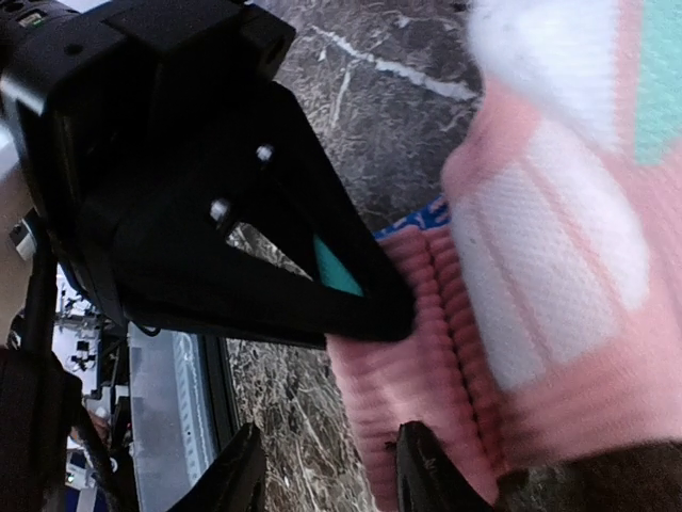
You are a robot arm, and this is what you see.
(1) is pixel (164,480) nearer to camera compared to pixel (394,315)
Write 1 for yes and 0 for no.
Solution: 0
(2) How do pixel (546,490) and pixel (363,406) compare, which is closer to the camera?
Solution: pixel (546,490)
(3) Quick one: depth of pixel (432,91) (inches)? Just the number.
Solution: 5.0
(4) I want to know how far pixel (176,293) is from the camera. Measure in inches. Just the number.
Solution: 2.7
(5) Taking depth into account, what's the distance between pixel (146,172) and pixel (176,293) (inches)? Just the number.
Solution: 1.0
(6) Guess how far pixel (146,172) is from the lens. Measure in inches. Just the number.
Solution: 2.5
